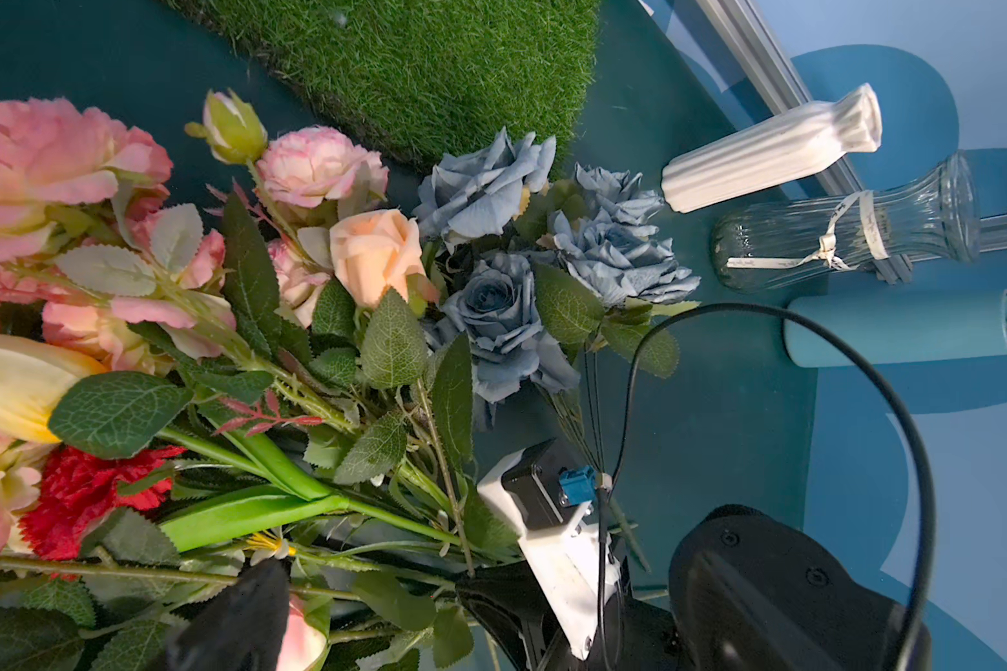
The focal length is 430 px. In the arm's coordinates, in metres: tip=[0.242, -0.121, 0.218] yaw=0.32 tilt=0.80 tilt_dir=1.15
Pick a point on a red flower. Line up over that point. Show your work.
Red flower: pixel (79, 497)
Spot straight below the gripper: (315, 447)
Error right in the image ~ -0.088 m
Error up in the image ~ -0.007 m
Image right, in the arm's axes = (cos(yaw), sin(yaw)) = (cos(0.32), sin(0.32)) = (0.949, 0.315)
Image up, in the arm's axes = (-sin(yaw), cos(yaw)) = (-0.315, 0.949)
Move = error right * image right + error up * image up = -0.088 * (0.949, 0.315) + (-0.007) * (-0.315, 0.949) = (-0.081, -0.034) m
Goal = tip + move = (0.242, -0.121) + (-0.081, -0.034) = (0.161, -0.155) m
Length of the move = sqrt((-0.081)**2 + (-0.034)**2) = 0.088 m
Already lined up (within 0.02 m)? 0.088 >= 0.02, so no
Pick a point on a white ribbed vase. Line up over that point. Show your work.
White ribbed vase: pixel (794, 144)
Spot straight below the gripper: (315, 447)
Error right in the image ~ 0.374 m
Error up in the image ~ 0.215 m
Image right, in the arm's axes = (cos(yaw), sin(yaw)) = (cos(0.32), sin(0.32)) = (0.949, 0.315)
Image up, in the arm's axes = (-sin(yaw), cos(yaw)) = (-0.315, 0.949)
Move = error right * image right + error up * image up = 0.374 * (0.949, 0.315) + 0.215 * (-0.315, 0.949) = (0.287, 0.322) m
Goal = tip + move = (0.242, -0.121) + (0.287, 0.322) = (0.529, 0.201) m
Length of the move = sqrt(0.287**2 + 0.322**2) = 0.431 m
Already lined up (within 0.02 m)? 0.431 >= 0.02, so no
